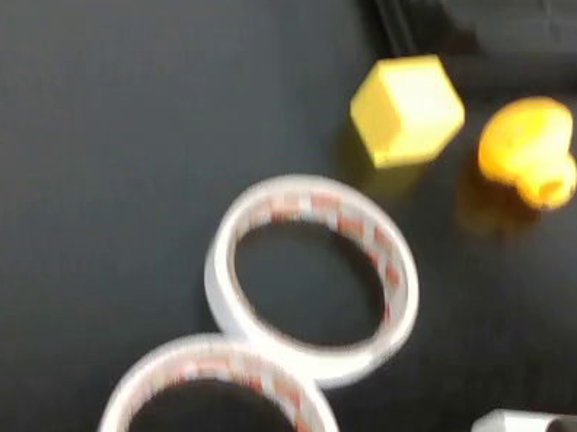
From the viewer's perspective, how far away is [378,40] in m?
0.502

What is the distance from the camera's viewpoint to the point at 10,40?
1.368 ft

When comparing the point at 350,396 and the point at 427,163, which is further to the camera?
the point at 427,163

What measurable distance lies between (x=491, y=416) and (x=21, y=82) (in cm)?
26.1

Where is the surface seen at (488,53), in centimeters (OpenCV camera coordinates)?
(10.9, -8.9, 49.2)

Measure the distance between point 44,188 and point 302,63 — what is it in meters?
0.162

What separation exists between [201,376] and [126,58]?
170mm

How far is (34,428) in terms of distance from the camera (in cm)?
32.1

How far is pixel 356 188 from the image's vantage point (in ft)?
1.433

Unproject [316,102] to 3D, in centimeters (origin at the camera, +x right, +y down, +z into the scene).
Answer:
(1.5, -5.9, 46.0)

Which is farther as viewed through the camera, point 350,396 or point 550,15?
point 550,15

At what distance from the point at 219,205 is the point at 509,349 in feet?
0.496

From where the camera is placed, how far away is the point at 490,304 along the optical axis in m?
0.424

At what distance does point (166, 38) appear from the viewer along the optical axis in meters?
0.450

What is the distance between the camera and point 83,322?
350 mm

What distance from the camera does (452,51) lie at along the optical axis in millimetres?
483

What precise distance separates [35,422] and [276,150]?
0.586 ft

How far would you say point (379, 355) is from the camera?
1.217ft

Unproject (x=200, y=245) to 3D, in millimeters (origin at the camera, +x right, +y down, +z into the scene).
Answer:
(-39, 13, 389)

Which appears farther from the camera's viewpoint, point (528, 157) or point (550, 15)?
point (550, 15)

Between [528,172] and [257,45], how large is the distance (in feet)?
0.505
